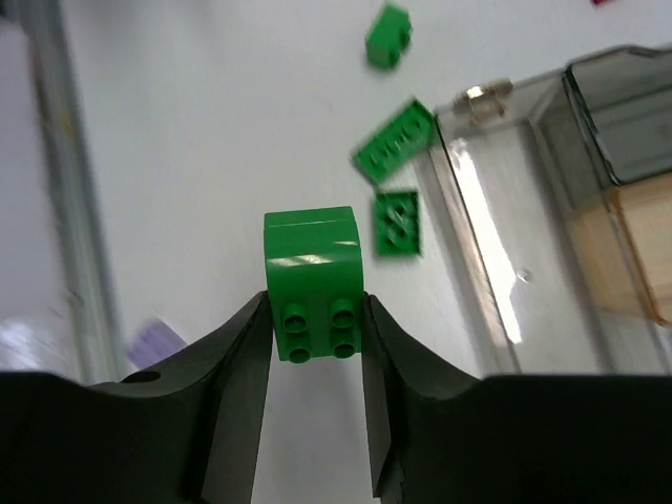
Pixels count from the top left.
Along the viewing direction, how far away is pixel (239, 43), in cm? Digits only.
33.8
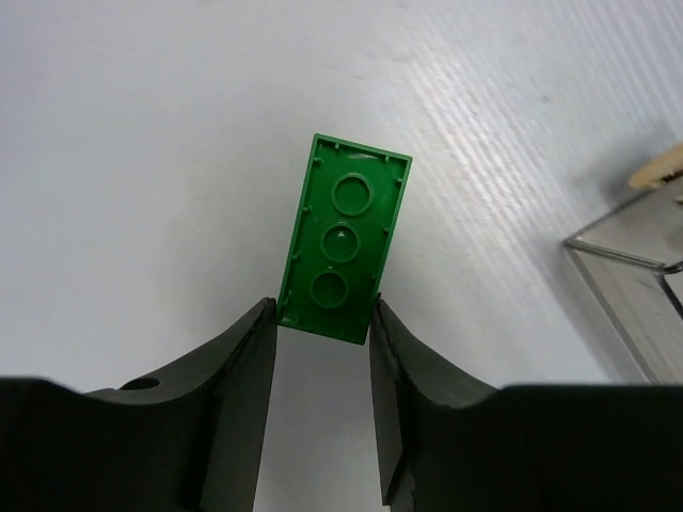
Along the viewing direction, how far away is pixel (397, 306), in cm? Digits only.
17.8
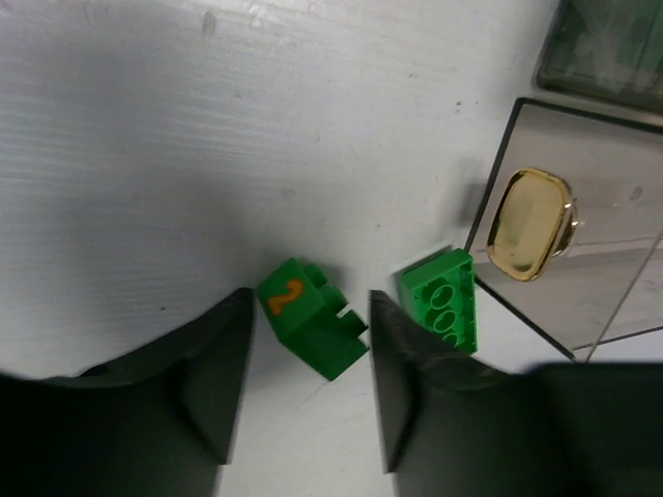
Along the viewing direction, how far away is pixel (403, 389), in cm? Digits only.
7.9
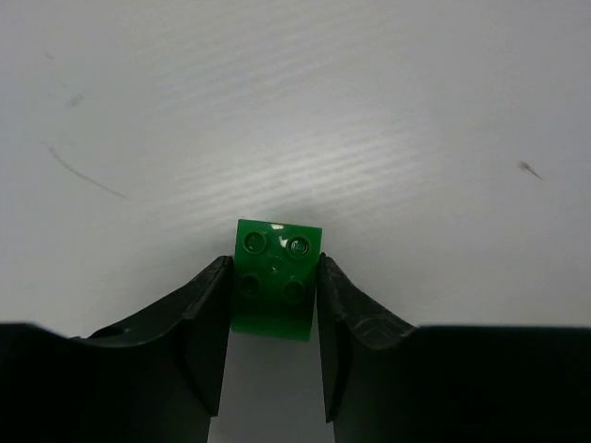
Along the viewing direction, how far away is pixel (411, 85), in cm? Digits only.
15.7
